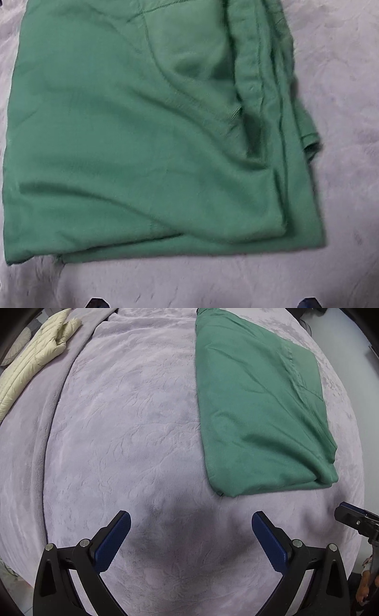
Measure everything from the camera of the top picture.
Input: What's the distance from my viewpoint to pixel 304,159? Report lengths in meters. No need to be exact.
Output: 0.15
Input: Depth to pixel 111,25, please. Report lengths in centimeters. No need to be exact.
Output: 21
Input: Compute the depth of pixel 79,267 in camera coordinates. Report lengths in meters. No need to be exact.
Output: 0.22
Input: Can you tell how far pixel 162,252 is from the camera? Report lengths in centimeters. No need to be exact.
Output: 18
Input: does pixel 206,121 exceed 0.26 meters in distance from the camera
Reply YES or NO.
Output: NO
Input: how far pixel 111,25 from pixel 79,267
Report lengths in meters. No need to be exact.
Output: 0.20
